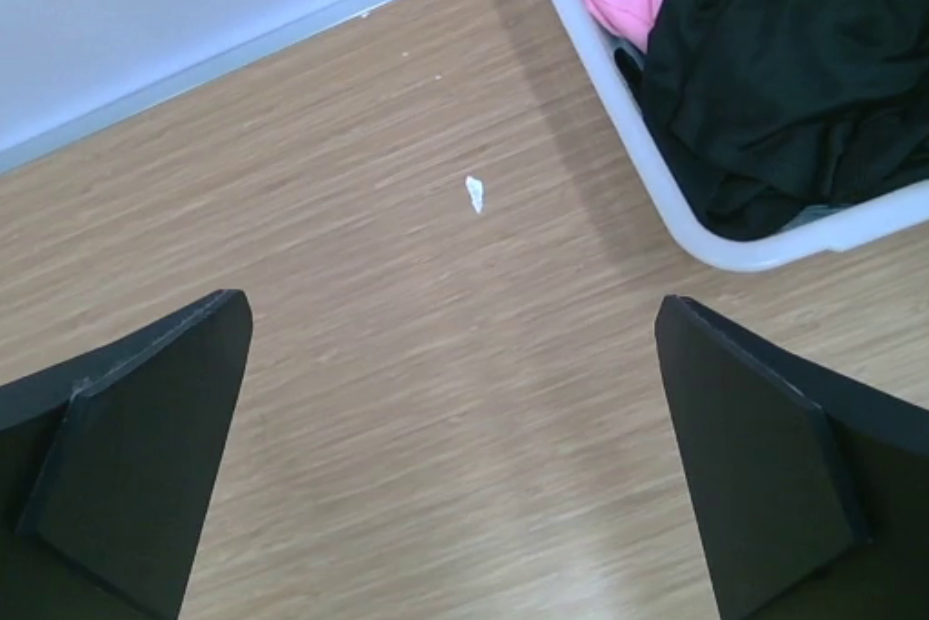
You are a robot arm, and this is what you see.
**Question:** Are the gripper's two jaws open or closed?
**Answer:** open

**Question:** Pick whichever of the basket at (822, 240) and the point at (839, 50) is closer to the fingertips.
**Answer:** the basket

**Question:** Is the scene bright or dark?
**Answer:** bright

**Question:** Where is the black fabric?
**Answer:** The black fabric is inside the white plastic container.

